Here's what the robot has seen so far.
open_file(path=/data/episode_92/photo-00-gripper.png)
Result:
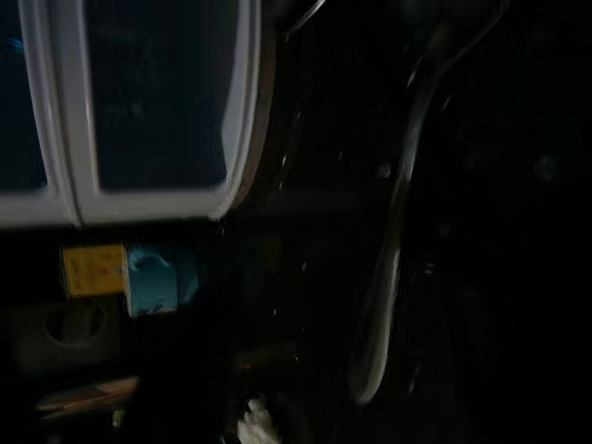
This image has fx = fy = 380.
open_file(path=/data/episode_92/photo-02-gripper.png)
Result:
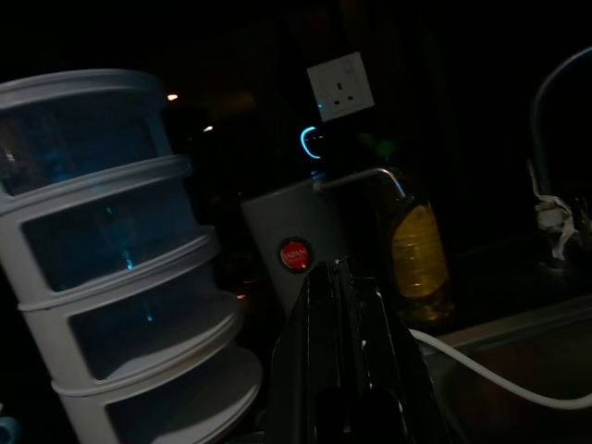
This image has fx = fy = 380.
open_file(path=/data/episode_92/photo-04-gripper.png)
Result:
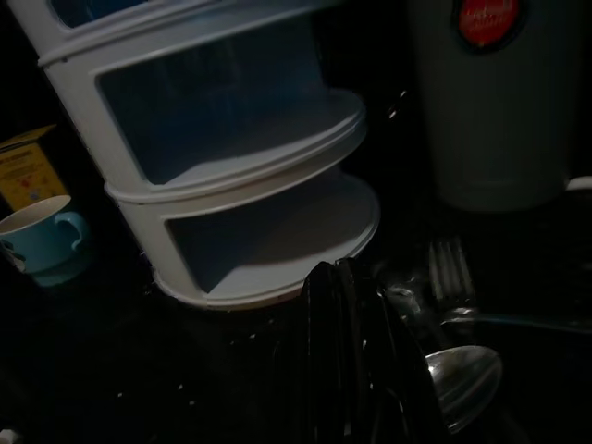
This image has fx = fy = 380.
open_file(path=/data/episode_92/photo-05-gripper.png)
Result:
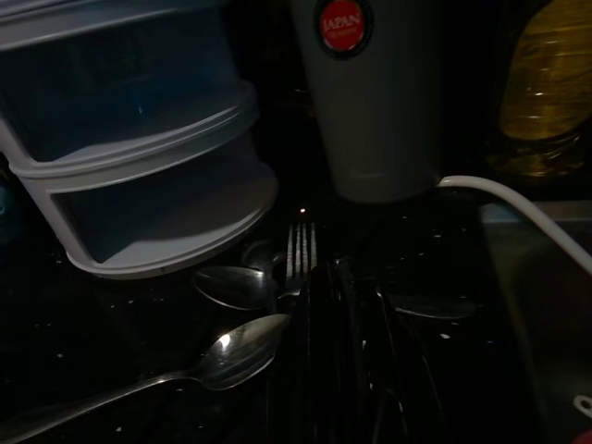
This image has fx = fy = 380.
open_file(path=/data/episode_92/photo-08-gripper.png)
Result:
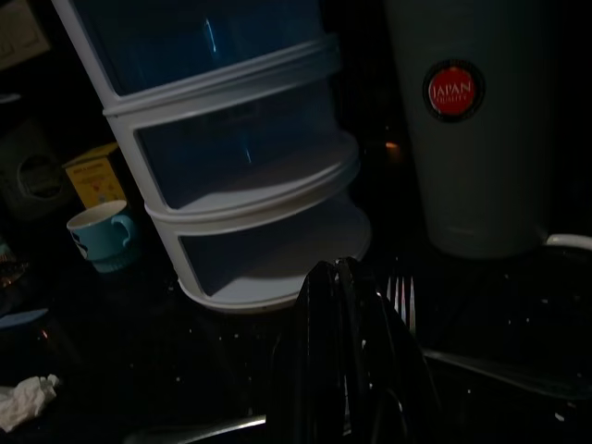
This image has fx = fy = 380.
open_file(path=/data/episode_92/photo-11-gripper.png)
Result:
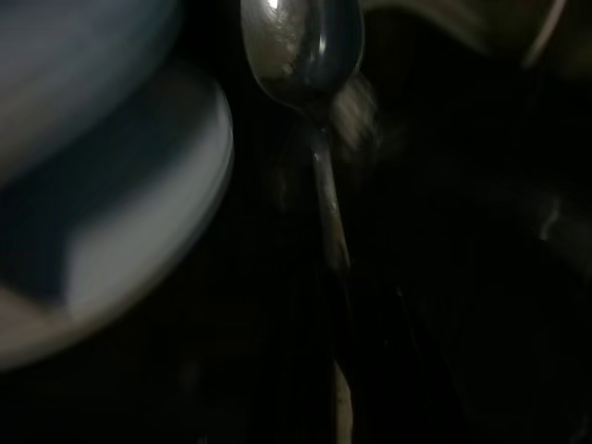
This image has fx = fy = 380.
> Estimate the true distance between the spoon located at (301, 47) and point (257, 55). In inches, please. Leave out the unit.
0.6
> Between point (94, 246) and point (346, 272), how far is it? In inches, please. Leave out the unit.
5.1
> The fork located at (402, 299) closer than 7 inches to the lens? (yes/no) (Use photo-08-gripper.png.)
No
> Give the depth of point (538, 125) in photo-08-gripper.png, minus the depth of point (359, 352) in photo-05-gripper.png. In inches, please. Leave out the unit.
8.7
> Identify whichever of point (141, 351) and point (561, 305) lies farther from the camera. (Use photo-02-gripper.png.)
point (561, 305)
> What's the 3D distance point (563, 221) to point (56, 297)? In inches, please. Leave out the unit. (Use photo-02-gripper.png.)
24.0
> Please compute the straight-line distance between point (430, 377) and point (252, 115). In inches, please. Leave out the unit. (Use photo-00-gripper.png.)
6.5
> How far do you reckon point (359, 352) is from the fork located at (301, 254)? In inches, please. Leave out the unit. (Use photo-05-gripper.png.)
8.6
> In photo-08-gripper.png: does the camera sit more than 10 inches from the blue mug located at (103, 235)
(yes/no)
Yes
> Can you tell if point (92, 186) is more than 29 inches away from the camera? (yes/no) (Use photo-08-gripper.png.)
No
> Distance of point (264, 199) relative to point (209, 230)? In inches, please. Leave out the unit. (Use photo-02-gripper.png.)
3.1
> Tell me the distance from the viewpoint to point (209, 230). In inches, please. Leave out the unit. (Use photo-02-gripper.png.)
18.6
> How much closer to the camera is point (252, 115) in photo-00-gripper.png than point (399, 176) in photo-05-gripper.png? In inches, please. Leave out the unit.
5.0
